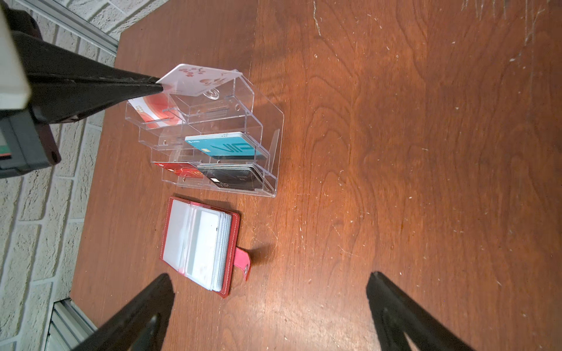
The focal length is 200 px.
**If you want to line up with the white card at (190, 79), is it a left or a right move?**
Left.

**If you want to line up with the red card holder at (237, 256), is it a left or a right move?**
Left.

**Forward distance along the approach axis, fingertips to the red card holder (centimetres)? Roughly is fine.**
13 centimetres.

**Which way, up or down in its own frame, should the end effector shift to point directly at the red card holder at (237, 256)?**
Down.

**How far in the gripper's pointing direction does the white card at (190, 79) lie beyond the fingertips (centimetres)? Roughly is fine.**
13 centimetres.

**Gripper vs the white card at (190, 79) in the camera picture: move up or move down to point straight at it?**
Up.

